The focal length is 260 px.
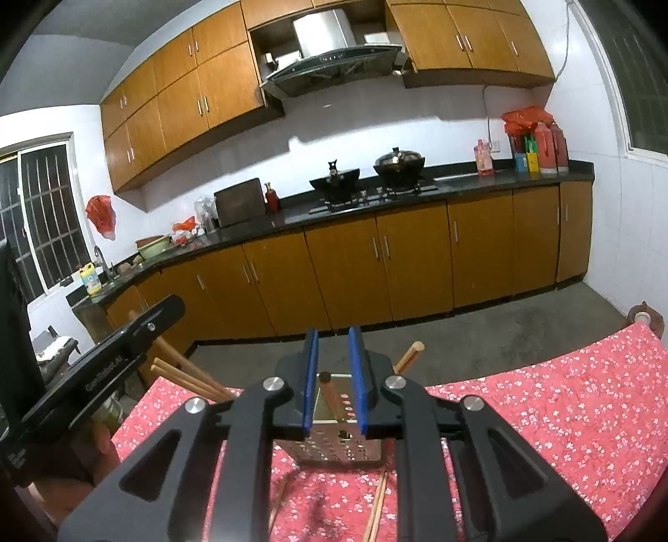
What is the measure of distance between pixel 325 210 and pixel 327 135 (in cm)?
67.2

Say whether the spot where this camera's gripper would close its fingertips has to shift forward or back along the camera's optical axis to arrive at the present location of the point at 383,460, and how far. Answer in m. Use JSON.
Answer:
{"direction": "forward", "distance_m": 0.148}

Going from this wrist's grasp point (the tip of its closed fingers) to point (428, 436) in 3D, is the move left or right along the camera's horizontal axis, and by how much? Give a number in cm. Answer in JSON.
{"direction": "right", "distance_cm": 2.5}

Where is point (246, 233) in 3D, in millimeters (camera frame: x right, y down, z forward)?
(-500, -223, 1419)

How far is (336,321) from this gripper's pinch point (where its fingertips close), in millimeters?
1450

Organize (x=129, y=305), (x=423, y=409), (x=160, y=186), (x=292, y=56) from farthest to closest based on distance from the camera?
(x=160, y=186) → (x=292, y=56) → (x=129, y=305) → (x=423, y=409)

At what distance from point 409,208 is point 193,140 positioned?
1486 mm

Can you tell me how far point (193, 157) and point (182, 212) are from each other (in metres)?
0.514

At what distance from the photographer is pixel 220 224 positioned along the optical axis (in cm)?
190.7

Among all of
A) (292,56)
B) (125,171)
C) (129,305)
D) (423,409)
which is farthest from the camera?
(125,171)

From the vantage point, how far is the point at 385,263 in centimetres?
136.4

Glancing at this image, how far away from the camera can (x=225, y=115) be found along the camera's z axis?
129.8 cm

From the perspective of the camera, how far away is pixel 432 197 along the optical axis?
3.902 feet

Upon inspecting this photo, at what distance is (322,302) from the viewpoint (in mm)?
1507

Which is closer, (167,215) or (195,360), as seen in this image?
(195,360)

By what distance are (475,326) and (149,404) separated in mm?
1555

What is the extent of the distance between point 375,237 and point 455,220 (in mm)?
443

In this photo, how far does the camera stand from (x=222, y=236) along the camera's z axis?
1566 mm

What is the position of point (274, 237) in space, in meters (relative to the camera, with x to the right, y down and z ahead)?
(-0.322, -0.188, 1.375)

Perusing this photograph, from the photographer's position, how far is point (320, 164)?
5.662 feet

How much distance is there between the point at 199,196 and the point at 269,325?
1.271 meters

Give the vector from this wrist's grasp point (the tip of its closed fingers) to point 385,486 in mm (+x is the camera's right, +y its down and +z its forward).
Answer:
(66, 239, 108)

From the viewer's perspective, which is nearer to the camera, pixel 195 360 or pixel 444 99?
pixel 444 99

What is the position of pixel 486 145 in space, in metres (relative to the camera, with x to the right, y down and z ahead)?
(1.083, -0.897, 1.414)

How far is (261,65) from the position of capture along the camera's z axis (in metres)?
1.225

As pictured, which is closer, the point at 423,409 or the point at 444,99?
the point at 423,409

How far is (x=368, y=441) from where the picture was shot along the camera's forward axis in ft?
0.776
